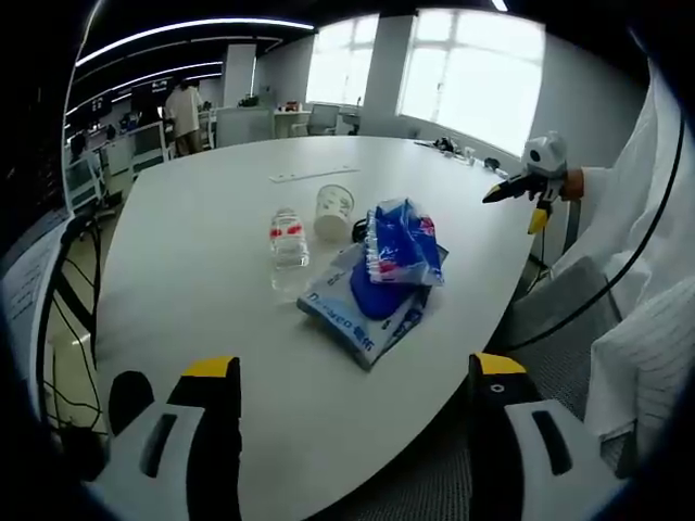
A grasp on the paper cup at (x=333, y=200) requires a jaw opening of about 0.05 m.
